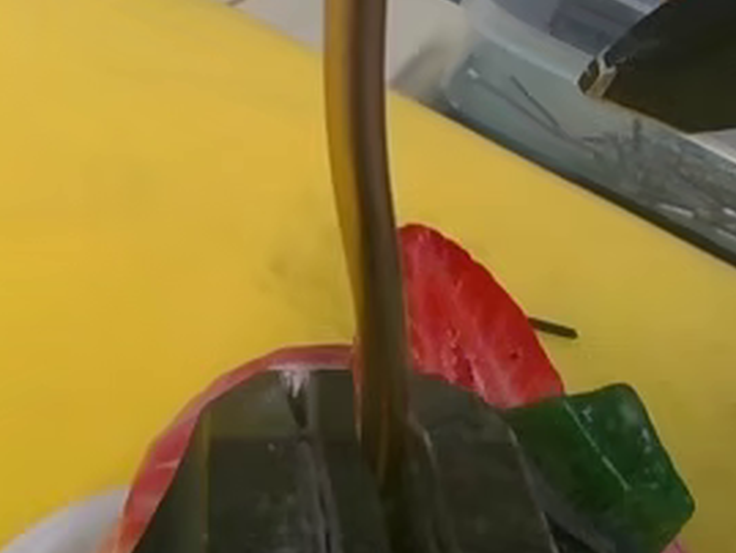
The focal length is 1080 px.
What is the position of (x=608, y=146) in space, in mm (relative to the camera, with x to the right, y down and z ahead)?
(90, -49, 427)

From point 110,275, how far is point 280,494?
0.21 metres

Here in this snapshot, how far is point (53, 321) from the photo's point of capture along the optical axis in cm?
24.1

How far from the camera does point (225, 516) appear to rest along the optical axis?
64 millimetres

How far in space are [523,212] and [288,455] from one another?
1.060 ft

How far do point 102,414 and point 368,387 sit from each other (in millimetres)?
161

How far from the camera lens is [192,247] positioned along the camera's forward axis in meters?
0.29

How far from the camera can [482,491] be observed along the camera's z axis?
6.8 cm

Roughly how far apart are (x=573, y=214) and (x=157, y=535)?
34.9 centimetres

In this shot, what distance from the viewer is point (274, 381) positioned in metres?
0.08

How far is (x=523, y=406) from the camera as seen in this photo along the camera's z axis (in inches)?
4.74

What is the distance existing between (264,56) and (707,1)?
0.29m

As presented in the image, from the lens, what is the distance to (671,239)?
0.42 metres

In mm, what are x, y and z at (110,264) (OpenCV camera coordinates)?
(-65, -3, 267)

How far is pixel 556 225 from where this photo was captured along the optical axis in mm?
389

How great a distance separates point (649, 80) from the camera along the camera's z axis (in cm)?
14.3

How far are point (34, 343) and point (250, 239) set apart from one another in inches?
3.32

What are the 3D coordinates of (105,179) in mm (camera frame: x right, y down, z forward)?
(-74, -27, 298)
